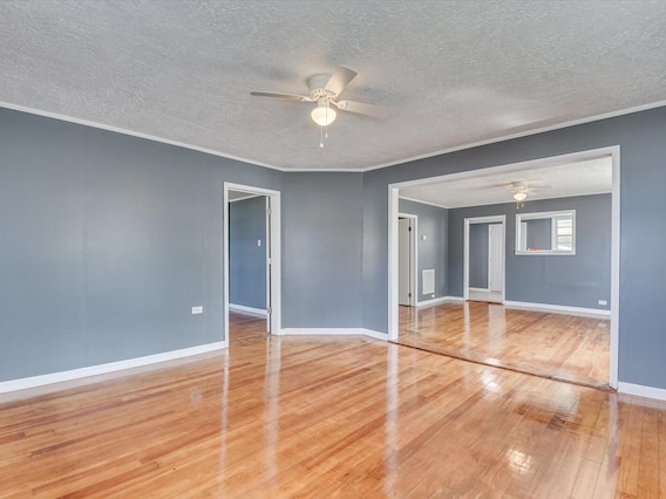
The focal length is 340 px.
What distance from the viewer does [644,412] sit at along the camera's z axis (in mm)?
2646

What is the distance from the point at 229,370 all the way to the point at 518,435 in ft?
9.22

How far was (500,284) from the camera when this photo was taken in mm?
10576

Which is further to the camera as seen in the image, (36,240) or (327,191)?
(327,191)

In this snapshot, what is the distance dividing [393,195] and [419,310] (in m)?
3.35

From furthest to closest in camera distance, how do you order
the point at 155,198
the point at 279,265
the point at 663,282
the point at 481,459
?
the point at 279,265
the point at 155,198
the point at 663,282
the point at 481,459

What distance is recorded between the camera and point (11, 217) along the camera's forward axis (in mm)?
3132

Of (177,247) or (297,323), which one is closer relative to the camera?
(177,247)

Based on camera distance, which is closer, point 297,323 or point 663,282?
point 663,282

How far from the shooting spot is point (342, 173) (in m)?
5.35

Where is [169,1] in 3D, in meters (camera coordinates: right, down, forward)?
(-0.85, -1.30, 1.78)

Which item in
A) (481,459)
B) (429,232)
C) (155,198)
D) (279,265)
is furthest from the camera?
(429,232)

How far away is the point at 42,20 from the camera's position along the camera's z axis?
6.41ft

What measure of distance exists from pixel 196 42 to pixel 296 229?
3.39 meters

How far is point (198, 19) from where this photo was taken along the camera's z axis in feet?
6.25

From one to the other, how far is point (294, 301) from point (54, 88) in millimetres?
3715

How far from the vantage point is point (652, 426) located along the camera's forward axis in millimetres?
2427

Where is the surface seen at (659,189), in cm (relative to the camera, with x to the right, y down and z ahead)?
(291, -54, 291)

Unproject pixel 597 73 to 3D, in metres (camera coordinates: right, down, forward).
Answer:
(1.94, -1.29, 2.40)

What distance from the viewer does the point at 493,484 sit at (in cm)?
184

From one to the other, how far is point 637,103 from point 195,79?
12.3ft

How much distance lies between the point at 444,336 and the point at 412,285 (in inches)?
111

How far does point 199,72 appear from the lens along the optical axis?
247cm
